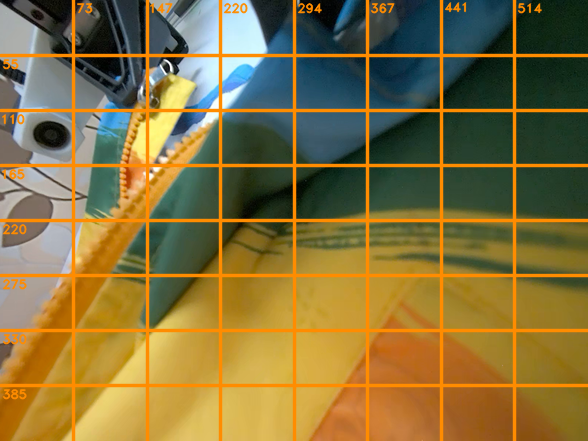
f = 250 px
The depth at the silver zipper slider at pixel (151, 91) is 0.212 meters.
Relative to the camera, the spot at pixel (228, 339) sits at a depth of 0.069 meters.
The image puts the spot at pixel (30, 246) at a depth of 0.510 meters.
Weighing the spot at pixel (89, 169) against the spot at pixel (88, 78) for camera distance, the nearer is the spot at pixel (88, 78).
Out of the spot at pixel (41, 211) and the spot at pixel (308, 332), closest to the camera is the spot at pixel (308, 332).
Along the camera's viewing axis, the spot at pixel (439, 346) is 0.051 meters out.
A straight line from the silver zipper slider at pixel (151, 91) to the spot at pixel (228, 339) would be 0.222 meters long.
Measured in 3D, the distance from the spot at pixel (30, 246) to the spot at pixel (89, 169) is 0.184 meters.
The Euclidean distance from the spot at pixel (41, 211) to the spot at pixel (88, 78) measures 0.503 meters.
